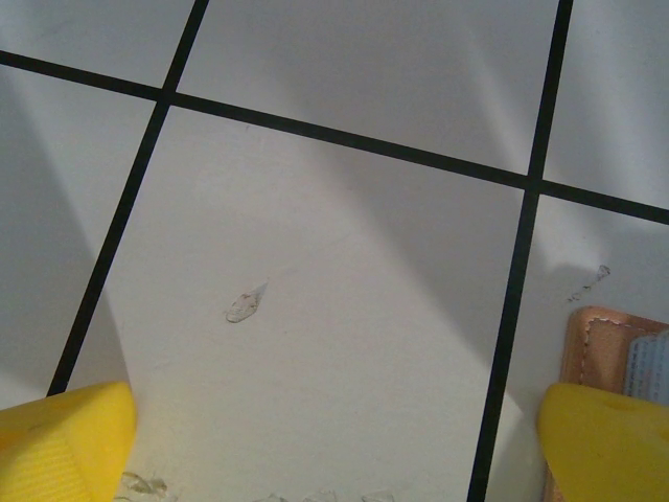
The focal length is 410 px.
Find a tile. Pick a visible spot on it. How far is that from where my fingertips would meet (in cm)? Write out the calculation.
Where the fingertips would meet: at (338, 404), depth: about 9.4 cm
Tile: at (347, 389), depth: about 9.6 cm
Ahead = object depth - fingertip depth = 9.6 - 9.4 = 0.2 cm
Right of the fingertips: about 0.2 cm
Down from the fingertips: about -0.2 cm
Straight-line distance = sqrt(ahead^2 + right^2 + down^2) = sqrt(0.2^2 + 0.2^2 + (-0.2)^2) = 0.3 cm
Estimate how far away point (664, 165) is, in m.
0.106
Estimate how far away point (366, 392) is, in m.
0.096
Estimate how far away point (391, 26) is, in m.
0.114
